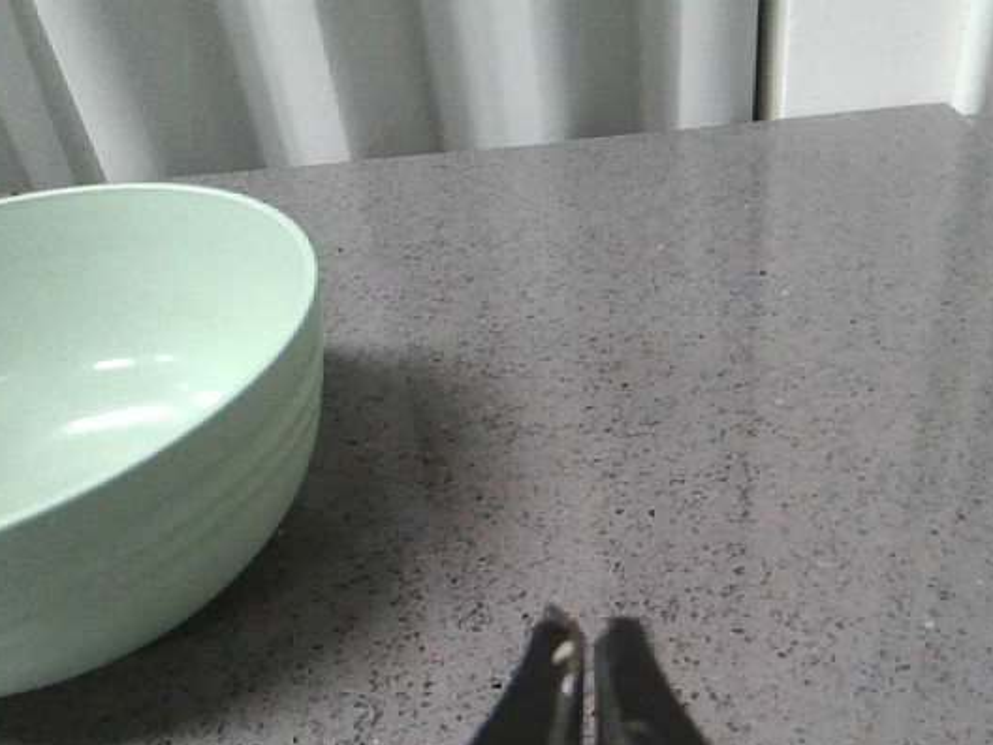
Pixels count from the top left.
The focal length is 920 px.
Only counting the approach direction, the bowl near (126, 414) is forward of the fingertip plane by 24.0 centimeters.
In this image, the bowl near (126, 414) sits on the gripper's left.
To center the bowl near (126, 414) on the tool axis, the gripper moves 17.4 centimeters to the left and 4.8 centimeters down.
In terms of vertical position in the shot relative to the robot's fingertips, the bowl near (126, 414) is further up.
